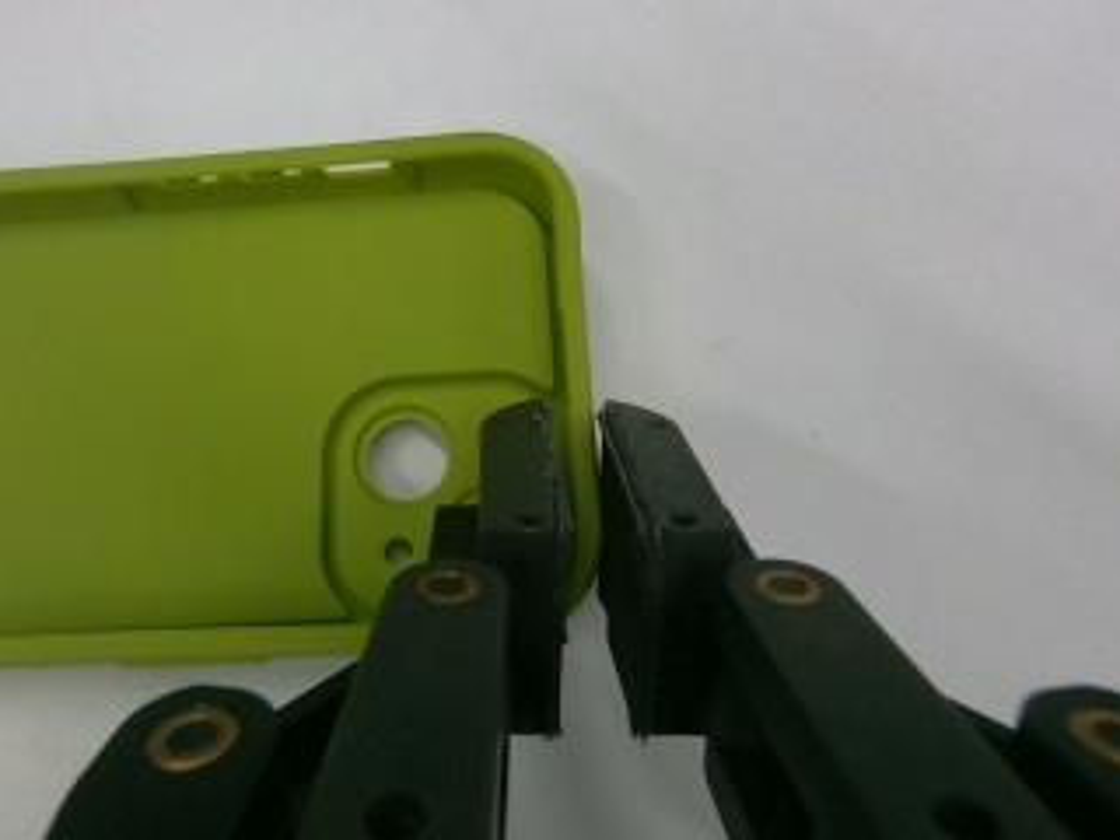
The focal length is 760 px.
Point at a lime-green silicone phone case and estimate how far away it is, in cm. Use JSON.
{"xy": [106, 355], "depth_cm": 10.9}
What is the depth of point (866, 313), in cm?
12.8
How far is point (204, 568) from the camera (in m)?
0.10
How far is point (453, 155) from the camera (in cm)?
10.4
